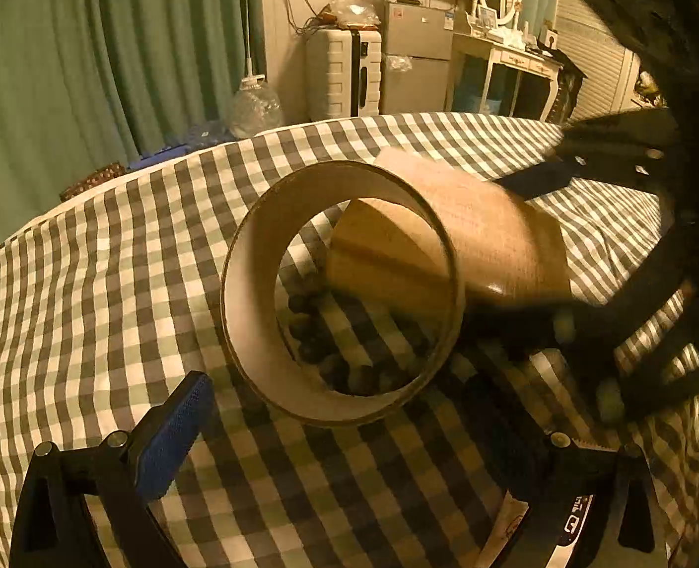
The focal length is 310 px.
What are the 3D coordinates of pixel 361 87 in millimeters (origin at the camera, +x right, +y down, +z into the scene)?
(59, -897, 1184)

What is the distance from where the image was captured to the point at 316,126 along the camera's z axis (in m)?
0.176

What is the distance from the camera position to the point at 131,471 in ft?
0.166

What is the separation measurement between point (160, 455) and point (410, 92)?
5.290 feet

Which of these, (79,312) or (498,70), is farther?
(498,70)

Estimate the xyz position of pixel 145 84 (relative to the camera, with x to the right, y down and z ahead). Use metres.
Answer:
(-1.079, -1.067, 1.082)

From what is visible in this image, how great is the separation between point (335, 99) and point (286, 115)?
0.429 meters

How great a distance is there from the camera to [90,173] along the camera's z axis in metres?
0.941

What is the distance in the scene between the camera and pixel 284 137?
17.0 centimetres

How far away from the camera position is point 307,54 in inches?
48.01

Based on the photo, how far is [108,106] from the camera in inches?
39.59

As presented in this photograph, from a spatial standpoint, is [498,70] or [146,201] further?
[498,70]

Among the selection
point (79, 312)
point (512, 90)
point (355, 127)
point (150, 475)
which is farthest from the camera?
point (512, 90)

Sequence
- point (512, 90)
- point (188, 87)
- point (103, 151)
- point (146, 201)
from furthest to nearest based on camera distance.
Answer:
point (512, 90) → point (188, 87) → point (103, 151) → point (146, 201)

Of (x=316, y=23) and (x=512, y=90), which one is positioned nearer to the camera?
(x=316, y=23)

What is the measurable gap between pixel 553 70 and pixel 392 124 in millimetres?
2046

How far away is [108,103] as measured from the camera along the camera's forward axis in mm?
996

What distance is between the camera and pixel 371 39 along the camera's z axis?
1.010 metres

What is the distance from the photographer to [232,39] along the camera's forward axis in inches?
43.98

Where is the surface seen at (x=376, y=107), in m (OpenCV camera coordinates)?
(0.136, -0.851, 1.296)

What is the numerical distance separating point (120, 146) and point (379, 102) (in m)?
1.401

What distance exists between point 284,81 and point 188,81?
1.751ft

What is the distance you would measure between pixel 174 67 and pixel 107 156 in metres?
0.584
